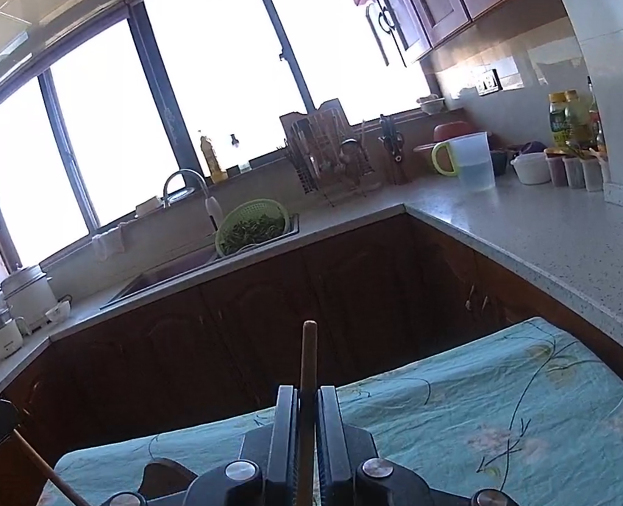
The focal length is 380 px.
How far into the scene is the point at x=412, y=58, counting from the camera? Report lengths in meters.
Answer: I'd say 1.22 metres.
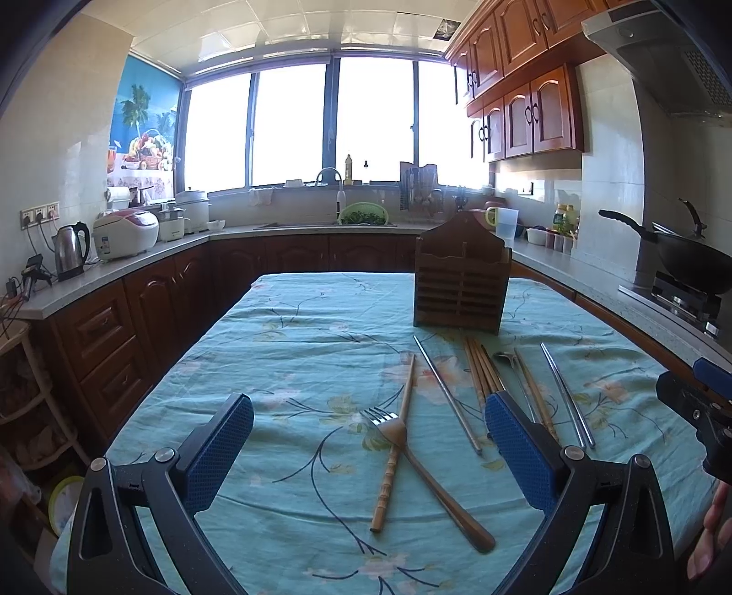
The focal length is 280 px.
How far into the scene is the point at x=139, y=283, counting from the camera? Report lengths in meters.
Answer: I'd say 0.81 metres.
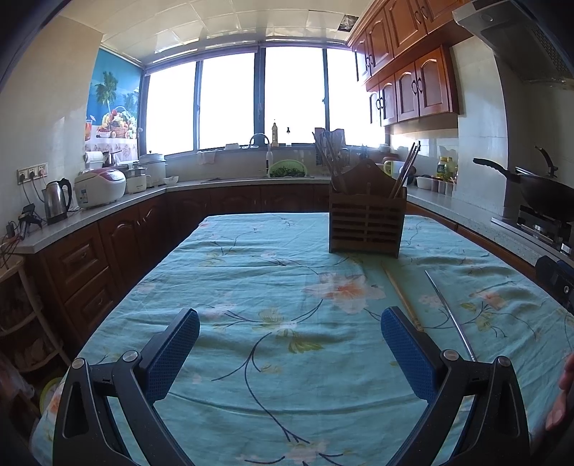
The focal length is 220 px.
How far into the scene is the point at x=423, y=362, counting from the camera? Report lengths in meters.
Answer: I'd say 0.06 metres.
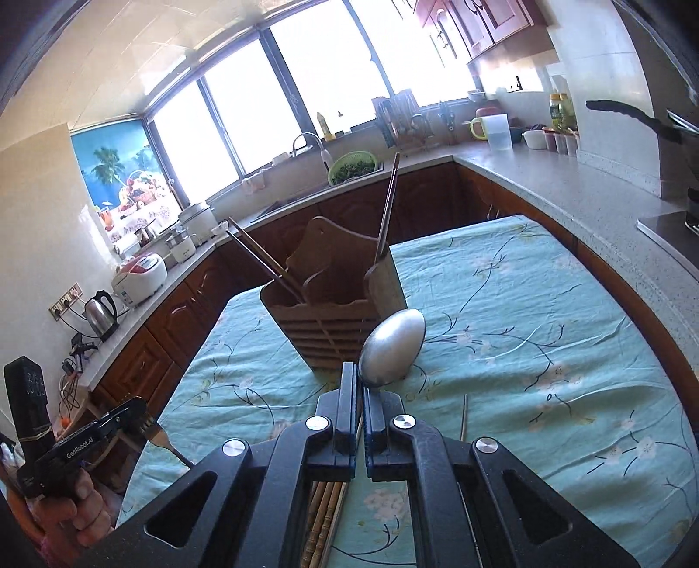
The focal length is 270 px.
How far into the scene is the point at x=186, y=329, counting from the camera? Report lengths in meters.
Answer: I'd say 1.12 metres.
